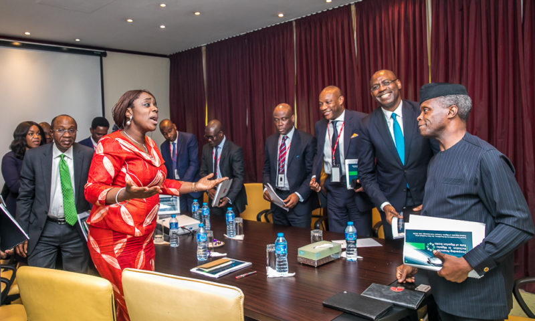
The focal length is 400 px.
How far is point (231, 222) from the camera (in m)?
3.312
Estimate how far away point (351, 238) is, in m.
2.486
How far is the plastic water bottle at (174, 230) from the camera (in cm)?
314.1
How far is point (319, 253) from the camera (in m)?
2.432
